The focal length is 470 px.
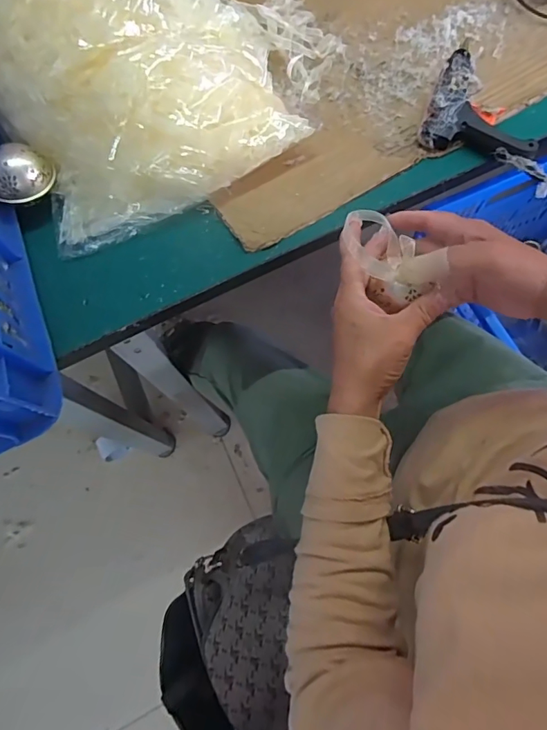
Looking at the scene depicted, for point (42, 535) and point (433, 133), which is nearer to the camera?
point (433, 133)

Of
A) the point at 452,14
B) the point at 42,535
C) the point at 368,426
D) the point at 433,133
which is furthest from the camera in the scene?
the point at 42,535

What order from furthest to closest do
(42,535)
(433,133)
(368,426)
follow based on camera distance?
(42,535) → (433,133) → (368,426)

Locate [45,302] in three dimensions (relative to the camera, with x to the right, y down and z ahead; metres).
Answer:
(-0.207, -0.065, 0.430)

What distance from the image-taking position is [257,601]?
0.58 meters

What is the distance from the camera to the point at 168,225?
0.44 metres

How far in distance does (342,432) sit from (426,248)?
17.0cm

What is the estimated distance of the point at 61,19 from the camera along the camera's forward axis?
15.03 inches

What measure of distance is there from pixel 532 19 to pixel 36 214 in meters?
0.59

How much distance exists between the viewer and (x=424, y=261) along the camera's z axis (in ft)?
1.10

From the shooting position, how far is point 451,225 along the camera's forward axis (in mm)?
359

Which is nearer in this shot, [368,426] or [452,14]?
[368,426]

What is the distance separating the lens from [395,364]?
1.127 feet

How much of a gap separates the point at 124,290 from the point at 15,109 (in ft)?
0.67

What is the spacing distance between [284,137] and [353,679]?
1.333ft

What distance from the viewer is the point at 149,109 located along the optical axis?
1.257 ft

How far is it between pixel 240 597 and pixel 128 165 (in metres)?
0.48

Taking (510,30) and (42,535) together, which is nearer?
(510,30)

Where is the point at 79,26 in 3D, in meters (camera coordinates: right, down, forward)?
(-0.169, -0.300, 0.377)

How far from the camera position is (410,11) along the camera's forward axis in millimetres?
497

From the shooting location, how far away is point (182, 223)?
1.436 ft

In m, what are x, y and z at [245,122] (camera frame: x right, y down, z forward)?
(-0.025, -0.227, 0.401)

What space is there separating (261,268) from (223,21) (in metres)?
0.27
